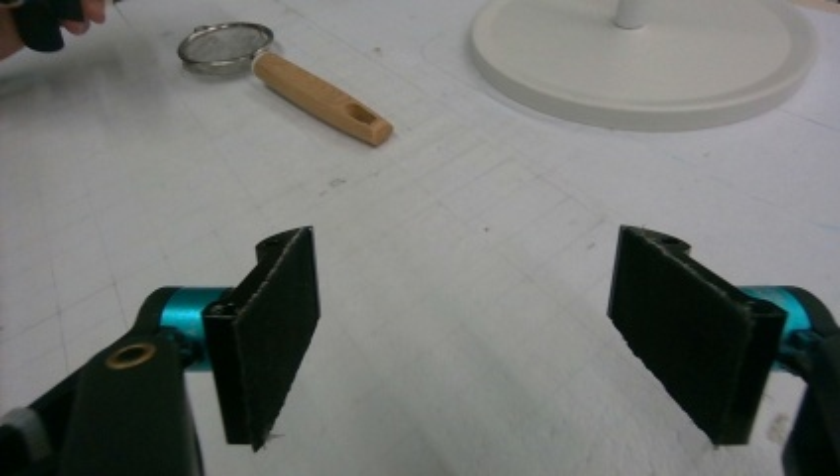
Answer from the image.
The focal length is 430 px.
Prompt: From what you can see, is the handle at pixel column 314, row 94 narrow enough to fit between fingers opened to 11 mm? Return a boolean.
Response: False

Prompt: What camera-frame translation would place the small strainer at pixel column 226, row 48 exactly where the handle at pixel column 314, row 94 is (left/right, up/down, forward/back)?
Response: Right 92 mm, down 66 mm, back 88 mm

